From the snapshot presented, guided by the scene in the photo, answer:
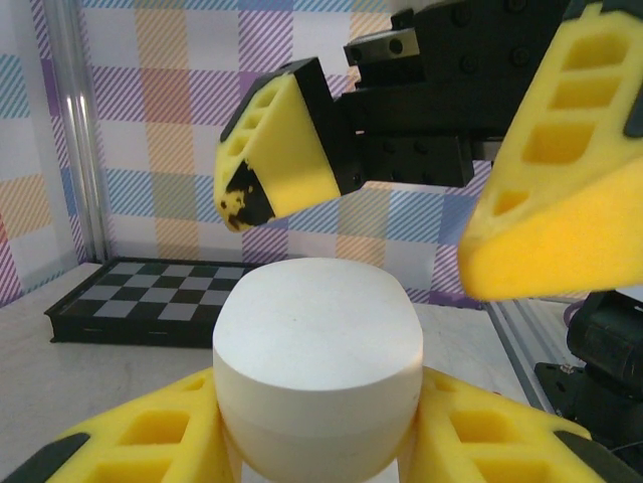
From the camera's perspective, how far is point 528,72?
120 mm

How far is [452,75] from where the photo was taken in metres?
0.135

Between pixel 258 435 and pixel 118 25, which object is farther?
pixel 118 25

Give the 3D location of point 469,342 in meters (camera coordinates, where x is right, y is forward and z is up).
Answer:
(0.210, 0.537, -0.136)

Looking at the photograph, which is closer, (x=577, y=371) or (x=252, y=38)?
(x=577, y=371)

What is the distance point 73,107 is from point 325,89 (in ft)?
2.247

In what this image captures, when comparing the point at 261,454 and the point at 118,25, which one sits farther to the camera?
the point at 118,25

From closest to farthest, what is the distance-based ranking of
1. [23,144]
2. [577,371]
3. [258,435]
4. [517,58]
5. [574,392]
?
[258,435] → [517,58] → [574,392] → [577,371] → [23,144]

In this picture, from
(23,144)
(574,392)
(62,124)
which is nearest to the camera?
(574,392)

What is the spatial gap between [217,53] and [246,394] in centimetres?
68.2

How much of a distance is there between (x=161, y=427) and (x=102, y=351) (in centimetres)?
48.6

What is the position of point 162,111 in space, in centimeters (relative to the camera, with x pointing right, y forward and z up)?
(-26.8, 68.4, 22.9)

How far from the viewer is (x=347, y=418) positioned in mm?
58

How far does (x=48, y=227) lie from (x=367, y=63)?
2.294 ft

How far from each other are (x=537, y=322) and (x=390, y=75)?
0.556 meters

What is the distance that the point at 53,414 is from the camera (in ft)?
1.265

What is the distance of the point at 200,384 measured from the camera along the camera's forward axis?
78 millimetres

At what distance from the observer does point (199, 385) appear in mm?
78

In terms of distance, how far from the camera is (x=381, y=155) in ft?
0.583

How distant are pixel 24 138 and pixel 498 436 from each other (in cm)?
75.8

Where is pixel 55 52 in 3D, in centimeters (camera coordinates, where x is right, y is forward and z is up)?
(-42.9, 64.3, 31.3)

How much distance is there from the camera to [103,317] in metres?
0.478

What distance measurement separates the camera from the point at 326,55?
614 mm
